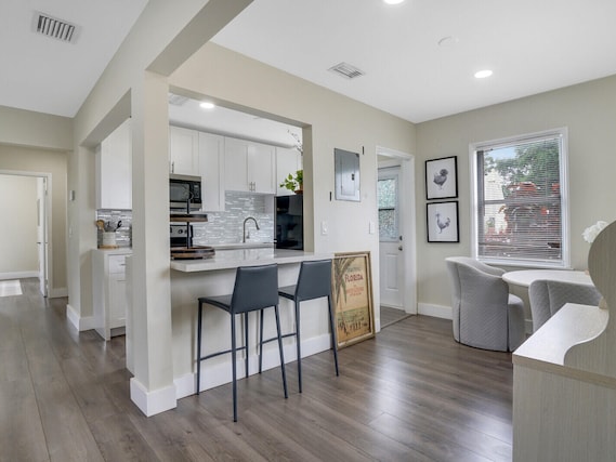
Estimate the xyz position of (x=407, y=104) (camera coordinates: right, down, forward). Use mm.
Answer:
(1123, -1427, 3974)

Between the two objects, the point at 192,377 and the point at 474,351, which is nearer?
the point at 192,377

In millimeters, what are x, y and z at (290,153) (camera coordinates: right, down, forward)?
(-277, -1254, 5691)

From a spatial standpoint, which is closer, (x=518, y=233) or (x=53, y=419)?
(x=53, y=419)

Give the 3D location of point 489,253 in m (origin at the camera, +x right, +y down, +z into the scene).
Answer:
(2.14, 0.27, 4.14)

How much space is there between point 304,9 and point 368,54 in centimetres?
79

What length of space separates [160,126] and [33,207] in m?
8.16

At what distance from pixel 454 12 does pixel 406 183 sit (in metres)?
2.58

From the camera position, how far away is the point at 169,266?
92.1 inches

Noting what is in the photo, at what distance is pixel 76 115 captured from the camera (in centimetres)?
424

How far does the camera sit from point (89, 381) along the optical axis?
2779mm

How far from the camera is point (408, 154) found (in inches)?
181

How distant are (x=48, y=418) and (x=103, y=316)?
174cm

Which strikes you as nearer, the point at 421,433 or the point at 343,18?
the point at 421,433

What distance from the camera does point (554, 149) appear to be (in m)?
3.65

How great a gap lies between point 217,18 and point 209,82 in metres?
0.97

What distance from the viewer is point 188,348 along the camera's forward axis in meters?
2.55

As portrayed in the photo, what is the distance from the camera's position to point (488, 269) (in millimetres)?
3758

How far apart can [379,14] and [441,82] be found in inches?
53.4

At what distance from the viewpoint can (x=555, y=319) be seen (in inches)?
49.9

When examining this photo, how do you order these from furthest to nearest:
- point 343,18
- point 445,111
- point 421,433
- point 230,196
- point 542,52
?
point 230,196, point 445,111, point 542,52, point 343,18, point 421,433

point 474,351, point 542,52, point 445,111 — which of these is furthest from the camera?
point 445,111

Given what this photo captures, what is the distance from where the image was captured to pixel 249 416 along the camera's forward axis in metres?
2.22
